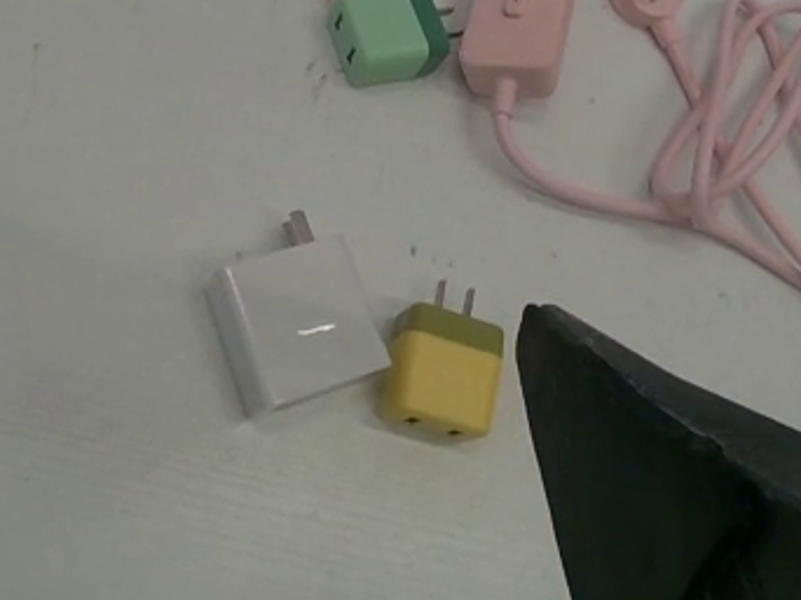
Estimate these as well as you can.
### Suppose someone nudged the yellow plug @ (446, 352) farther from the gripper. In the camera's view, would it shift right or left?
Right.

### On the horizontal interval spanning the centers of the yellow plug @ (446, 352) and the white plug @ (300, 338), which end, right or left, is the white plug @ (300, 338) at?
Left.

